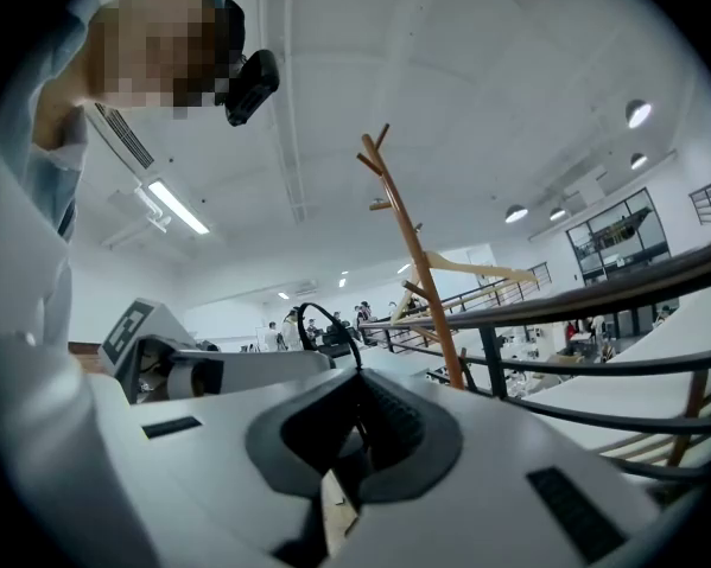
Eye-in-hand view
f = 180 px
The surface at column 494, row 191 appears at a camera distance of 3.30 m.
Measured from the camera, the rack at column 423, row 266 is 0.41 m away.
From where the picture was taken, the surface at column 303, row 260 is about 3.41 m away.
From the viewpoint of this photo, the surface at column 369, row 255 is 3.54 m away.
The distance between the camera and the surface at column 527, row 278 comes out to 0.25 m.
